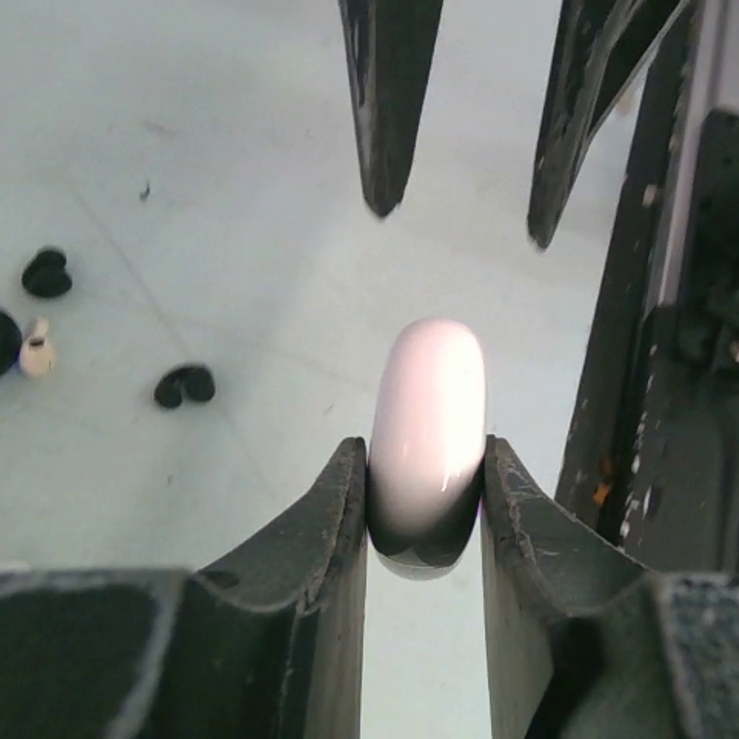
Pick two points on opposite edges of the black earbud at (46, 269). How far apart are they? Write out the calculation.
Real span ~ 2.5 cm
Endpoints: (46, 247), (46, 297)
Span in pixels = 297 - 247 = 50 px
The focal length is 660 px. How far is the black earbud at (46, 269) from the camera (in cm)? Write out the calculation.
Depth = focal length * real span / span in pixels = 660 * 2.5 / 50 = 33.0 cm
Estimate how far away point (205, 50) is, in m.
0.406
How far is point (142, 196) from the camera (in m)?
0.352
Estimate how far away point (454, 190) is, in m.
0.387
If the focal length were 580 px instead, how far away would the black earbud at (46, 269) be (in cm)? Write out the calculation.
Depth = focal length * real span / span in pixels = 580 * 2.5 / 50 = 29.0 cm
